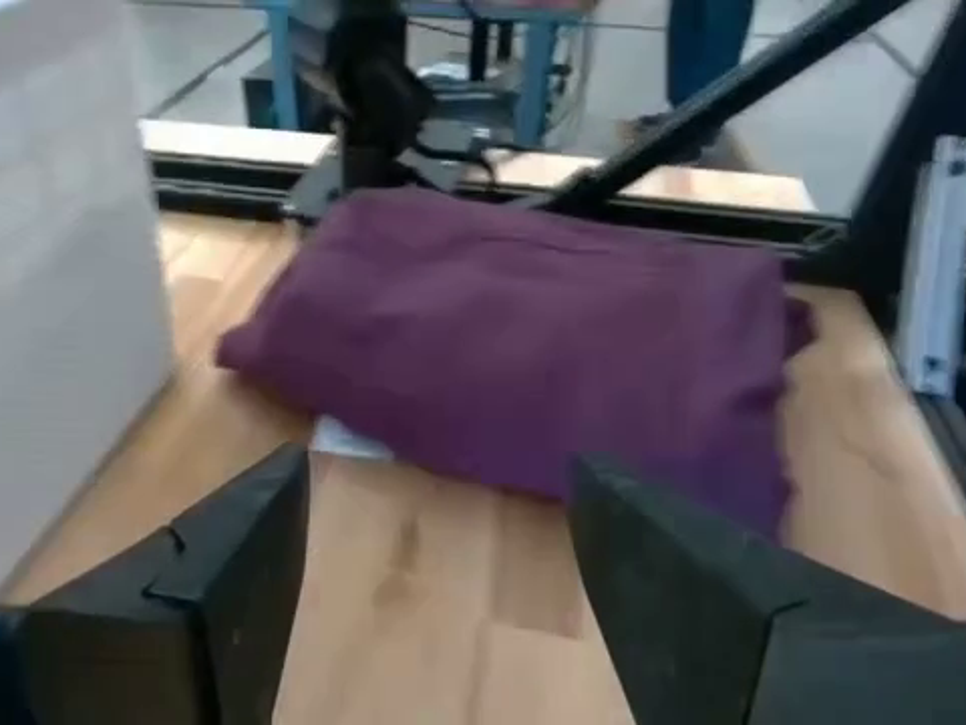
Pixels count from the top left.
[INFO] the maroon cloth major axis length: 10.9 in
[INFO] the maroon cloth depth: 13.4 in
